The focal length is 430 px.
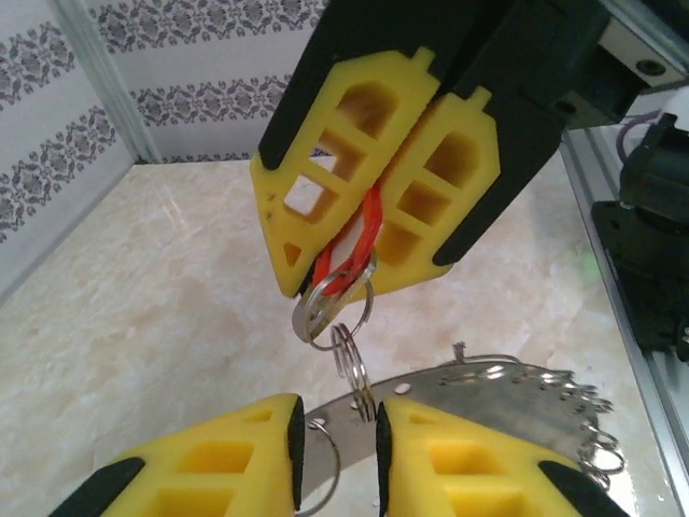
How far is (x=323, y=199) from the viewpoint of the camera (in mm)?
100

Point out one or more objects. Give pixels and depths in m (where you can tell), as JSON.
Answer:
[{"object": "keyring", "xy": [354, 367]}, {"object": "pale bench", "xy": [139, 302], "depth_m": 0.501}, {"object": "red tag", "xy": [347, 250], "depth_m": 0.094}]

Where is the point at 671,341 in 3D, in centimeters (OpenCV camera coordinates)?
(27.7, 6.6, 34.7)

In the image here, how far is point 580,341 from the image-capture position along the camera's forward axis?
1.212ft

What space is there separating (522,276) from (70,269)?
0.569 meters

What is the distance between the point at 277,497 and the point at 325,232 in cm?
5.4

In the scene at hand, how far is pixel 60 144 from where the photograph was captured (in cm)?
66.7

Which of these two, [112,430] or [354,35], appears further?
[112,430]

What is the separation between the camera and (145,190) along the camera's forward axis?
695mm

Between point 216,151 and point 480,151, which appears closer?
point 480,151

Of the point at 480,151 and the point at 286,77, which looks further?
the point at 286,77

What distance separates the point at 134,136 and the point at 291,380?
0.635m

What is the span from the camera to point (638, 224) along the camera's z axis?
37.8 cm

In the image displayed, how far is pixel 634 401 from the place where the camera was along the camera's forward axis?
1.068ft

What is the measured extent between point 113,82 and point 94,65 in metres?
0.037

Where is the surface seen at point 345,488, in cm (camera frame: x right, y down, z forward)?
(0.6, 16.9, 31.5)

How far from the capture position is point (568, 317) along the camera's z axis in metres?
0.390

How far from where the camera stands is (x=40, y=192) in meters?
0.636
